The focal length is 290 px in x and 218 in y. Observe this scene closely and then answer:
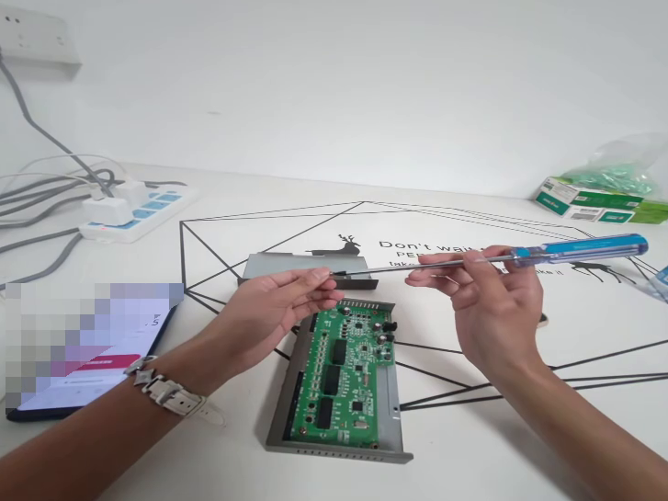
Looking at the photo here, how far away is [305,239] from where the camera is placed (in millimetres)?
501

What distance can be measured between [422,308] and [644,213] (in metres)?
0.81

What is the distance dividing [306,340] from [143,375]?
0.13 m

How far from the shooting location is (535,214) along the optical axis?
2.366 feet

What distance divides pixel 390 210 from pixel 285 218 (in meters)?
0.24

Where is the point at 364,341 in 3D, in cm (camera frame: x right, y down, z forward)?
(3.4, 12.7, 31.7)

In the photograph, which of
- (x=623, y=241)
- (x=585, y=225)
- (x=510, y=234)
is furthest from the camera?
(x=585, y=225)

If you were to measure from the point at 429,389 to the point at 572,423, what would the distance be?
11.5cm

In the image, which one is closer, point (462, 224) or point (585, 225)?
point (462, 224)

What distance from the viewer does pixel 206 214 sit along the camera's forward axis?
526 millimetres

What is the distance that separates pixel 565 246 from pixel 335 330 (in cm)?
23.8

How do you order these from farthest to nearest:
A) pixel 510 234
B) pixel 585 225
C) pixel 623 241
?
1. pixel 585 225
2. pixel 510 234
3. pixel 623 241

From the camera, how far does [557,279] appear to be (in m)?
0.47

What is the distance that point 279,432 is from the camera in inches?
8.66

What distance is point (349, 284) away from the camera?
1.266 ft

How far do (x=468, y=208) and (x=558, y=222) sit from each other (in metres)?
0.22

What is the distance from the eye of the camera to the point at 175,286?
1.158ft

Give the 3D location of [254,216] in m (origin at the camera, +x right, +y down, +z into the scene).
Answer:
(-0.148, -0.084, 0.547)

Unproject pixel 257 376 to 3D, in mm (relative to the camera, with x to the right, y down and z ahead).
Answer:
(-69, 151, 278)

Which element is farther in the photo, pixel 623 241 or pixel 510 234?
pixel 510 234

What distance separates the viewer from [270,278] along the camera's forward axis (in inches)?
11.14

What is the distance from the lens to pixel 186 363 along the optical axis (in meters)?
0.20
